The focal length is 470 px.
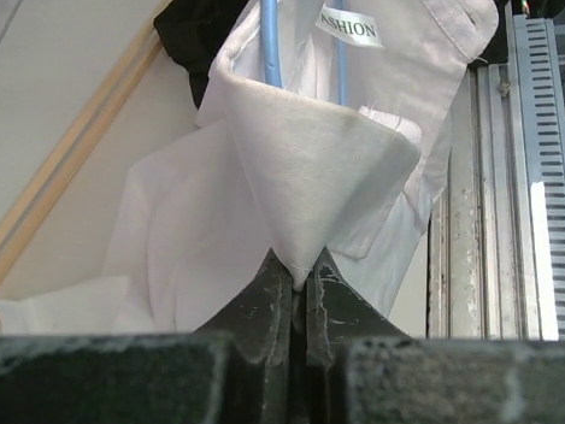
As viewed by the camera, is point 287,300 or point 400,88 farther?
point 400,88

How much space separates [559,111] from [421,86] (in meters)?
0.313

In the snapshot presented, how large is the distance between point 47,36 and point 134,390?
87.6cm

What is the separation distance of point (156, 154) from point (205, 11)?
0.659 feet

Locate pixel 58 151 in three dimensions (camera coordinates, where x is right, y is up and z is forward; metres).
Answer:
(-0.280, 0.077, 0.596)

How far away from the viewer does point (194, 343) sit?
35 millimetres

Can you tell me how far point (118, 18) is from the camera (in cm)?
72.8

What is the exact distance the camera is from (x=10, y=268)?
0.582 meters

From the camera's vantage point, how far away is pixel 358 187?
0.115 meters

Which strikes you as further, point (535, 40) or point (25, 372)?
point (535, 40)

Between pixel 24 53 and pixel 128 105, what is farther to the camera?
pixel 24 53

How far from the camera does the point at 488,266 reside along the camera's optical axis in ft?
1.346

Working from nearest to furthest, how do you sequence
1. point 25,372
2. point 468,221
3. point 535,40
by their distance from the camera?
point 25,372 → point 468,221 → point 535,40

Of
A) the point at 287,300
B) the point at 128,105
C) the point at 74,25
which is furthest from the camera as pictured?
the point at 74,25

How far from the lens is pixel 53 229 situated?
1.924 ft

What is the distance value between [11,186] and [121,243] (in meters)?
0.231

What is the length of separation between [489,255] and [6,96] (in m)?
0.722

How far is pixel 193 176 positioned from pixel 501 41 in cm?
36.5

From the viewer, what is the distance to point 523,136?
0.448 meters

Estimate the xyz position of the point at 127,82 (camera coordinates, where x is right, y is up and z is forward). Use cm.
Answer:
(-21.0, 17.6, 63.8)

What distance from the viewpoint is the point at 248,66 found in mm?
109

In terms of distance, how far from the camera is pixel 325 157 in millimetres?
104

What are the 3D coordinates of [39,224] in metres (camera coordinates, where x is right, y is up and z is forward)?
(-0.302, -0.015, 0.596)
